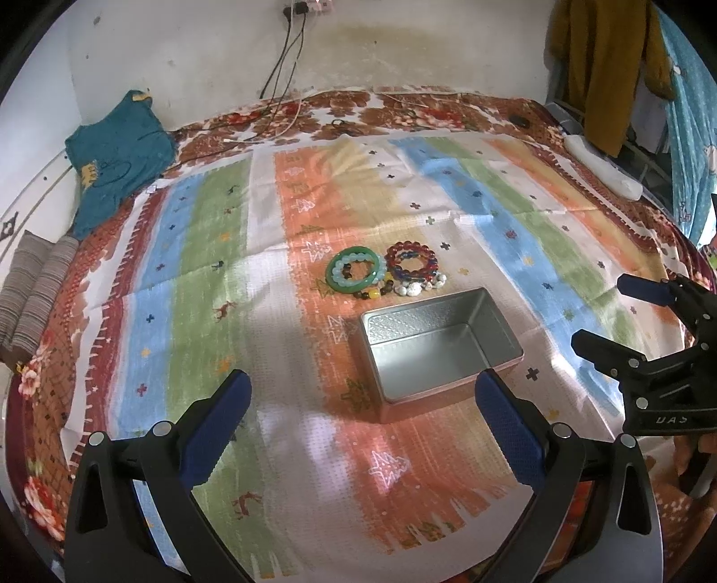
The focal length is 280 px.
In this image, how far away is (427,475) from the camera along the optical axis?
210 mm

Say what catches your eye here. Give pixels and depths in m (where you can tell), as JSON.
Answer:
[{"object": "floral bedspread", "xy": [403, 112], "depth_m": 0.790}, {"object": "teal garment", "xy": [116, 157]}, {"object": "empty silver metal tin", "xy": [437, 348], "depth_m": 0.300}, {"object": "folded striped cloth", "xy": [35, 292]}]

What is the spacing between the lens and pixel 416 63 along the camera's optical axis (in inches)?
30.91

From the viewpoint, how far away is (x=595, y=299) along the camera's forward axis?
0.35 metres

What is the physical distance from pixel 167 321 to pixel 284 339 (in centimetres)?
18.5

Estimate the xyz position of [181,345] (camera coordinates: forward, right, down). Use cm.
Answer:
(29.2, -23.2, 6.4)

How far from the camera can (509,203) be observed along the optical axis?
0.50 meters

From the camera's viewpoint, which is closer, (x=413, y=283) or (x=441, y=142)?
(x=413, y=283)

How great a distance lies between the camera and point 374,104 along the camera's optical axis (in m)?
0.80

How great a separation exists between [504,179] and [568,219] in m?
0.19

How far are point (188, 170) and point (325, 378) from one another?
0.70m

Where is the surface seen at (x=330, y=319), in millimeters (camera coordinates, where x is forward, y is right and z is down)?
(326, -39, 28)

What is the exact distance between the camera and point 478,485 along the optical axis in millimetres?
193

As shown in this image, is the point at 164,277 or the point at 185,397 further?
the point at 164,277

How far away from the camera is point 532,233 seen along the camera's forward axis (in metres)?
0.44

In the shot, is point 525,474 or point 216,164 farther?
point 216,164

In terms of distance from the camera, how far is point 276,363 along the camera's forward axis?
28.1cm

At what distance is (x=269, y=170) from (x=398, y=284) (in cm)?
41.7
